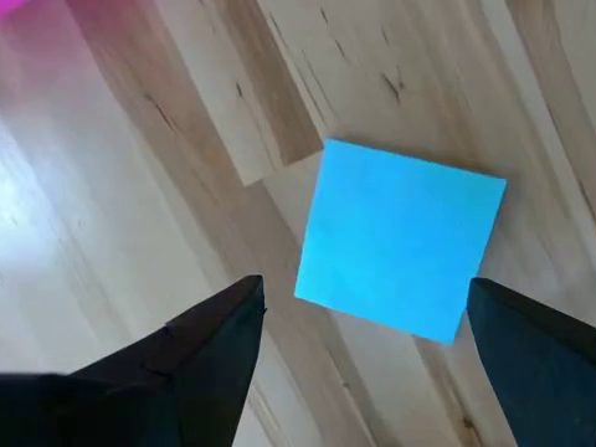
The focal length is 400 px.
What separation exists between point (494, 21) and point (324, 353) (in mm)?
167

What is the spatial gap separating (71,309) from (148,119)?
127 mm

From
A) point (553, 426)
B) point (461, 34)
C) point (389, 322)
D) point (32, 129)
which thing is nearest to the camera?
point (553, 426)

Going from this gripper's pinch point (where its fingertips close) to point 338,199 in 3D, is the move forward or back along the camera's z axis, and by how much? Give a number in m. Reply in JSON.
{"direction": "forward", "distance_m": 0.070}

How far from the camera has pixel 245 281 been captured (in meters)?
0.103

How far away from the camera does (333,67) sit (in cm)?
17.3

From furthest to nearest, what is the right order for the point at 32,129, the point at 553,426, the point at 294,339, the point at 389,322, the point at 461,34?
the point at 32,129 → the point at 294,339 → the point at 389,322 → the point at 461,34 → the point at 553,426

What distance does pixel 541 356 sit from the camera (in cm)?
7.1

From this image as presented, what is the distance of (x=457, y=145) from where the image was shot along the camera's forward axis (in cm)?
16.3

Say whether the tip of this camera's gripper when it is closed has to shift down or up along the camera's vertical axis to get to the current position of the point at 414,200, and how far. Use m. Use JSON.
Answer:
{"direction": "up", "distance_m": 0.030}

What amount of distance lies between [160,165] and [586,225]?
19.8 centimetres

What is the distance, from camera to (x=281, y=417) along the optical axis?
0.723ft

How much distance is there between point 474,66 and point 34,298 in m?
0.275

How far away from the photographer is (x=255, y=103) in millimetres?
188

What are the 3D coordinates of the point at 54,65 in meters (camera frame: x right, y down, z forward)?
(-0.124, -0.081, 0.219)

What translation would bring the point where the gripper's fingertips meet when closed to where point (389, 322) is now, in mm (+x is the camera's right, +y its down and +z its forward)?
(21, 25, 73)

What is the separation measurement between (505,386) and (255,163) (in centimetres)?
14.4

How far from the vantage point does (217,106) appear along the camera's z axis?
0.194m

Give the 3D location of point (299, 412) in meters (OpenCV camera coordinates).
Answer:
(0.001, 0.102, 0.216)

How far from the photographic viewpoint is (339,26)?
0.553 ft

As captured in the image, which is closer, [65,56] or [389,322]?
[389,322]

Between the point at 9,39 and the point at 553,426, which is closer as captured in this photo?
the point at 553,426

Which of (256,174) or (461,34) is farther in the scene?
(256,174)

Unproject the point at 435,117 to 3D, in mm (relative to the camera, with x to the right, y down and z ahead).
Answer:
(57, -44, 163)

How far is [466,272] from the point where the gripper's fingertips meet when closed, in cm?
7.7

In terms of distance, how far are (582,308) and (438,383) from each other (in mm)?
73

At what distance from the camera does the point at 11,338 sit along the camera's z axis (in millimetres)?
274
